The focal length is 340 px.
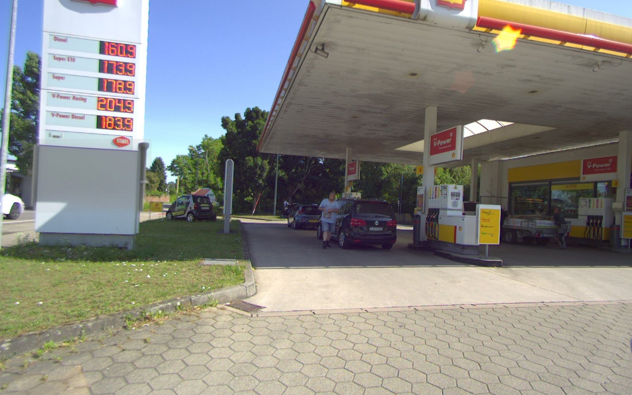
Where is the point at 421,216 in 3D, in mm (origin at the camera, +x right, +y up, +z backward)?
(3642, -625, -11959)

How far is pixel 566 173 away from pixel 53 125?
21.0 m

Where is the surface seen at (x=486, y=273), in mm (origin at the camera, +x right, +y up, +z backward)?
(3718, -1590, -7560)

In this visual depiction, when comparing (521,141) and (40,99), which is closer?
(40,99)

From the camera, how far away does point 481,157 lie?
23333 mm

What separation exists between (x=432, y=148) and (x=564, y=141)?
385 inches

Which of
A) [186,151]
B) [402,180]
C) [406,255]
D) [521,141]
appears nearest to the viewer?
[406,255]

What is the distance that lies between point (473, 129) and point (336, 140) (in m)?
7.48

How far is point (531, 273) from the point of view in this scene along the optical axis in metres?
7.80

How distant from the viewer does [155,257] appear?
282 inches

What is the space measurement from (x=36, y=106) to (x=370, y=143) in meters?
15.8

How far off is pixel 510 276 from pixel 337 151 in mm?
16997

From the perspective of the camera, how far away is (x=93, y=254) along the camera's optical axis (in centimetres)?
707

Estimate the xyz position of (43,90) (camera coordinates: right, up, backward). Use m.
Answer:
(-5.97, 2.26, -7.53)

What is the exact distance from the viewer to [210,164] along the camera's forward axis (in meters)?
56.5

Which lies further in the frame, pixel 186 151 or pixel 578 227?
pixel 186 151

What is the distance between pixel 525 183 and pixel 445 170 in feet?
46.0

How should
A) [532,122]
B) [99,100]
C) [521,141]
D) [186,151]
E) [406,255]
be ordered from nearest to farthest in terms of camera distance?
[99,100]
[406,255]
[532,122]
[521,141]
[186,151]

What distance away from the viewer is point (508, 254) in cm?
1057

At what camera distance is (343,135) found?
59.4 ft

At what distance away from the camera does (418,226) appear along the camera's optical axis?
39.8 ft

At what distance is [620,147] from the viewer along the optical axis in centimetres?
1403

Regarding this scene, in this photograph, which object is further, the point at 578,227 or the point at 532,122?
the point at 578,227
